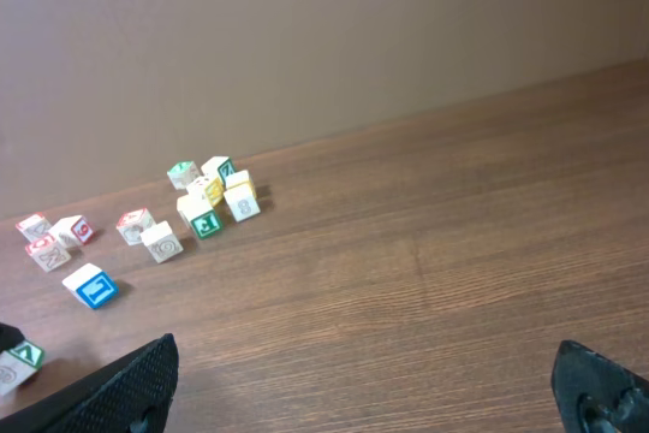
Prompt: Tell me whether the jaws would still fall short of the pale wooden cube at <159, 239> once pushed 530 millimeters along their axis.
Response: nope

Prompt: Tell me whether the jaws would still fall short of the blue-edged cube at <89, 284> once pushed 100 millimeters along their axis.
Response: yep

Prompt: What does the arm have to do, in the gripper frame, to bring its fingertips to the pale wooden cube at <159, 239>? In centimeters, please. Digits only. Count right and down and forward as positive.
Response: (-22.5, 12.7, 29.8)

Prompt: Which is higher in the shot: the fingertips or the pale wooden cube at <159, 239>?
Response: the pale wooden cube at <159, 239>

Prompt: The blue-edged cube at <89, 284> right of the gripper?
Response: nope

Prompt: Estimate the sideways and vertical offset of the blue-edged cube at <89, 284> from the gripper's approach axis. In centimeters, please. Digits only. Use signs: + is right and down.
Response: (-27.5, 14.9)

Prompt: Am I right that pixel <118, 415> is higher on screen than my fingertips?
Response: nope

